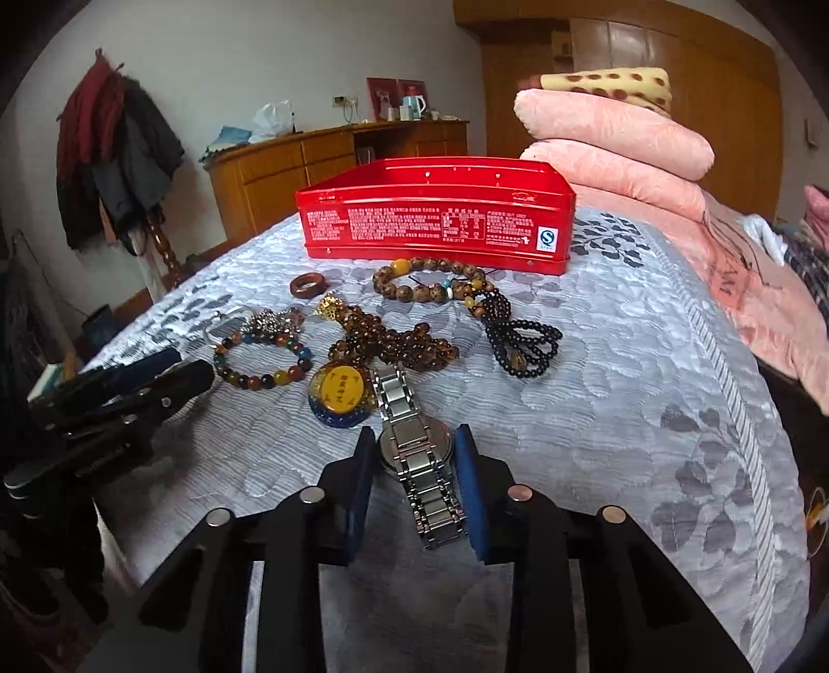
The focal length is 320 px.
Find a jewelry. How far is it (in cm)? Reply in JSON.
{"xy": [522, 356], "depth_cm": 15.9}
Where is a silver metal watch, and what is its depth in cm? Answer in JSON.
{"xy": [415, 444], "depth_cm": 11.0}
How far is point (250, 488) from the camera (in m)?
0.112
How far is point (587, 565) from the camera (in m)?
0.053
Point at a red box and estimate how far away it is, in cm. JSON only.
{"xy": [485, 211], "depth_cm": 21.8}
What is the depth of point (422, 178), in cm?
41.5
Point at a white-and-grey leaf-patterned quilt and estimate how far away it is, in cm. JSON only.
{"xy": [652, 414], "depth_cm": 12.3}
